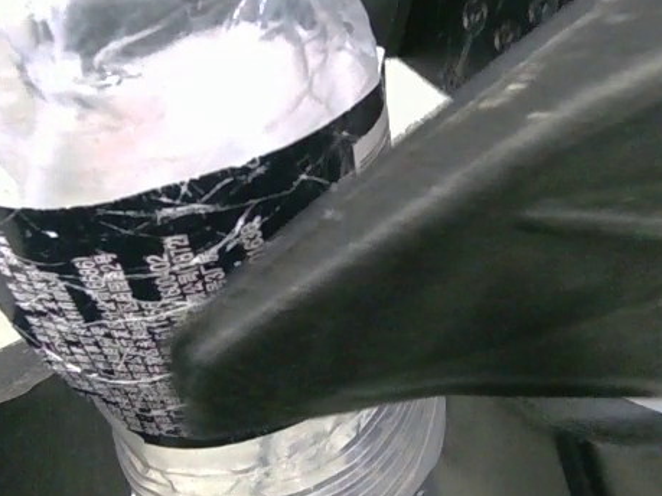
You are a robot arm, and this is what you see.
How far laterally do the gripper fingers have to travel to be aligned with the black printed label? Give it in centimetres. 1.5 left
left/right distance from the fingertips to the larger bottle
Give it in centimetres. 1.1 left
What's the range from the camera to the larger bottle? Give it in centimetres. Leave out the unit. 5.6
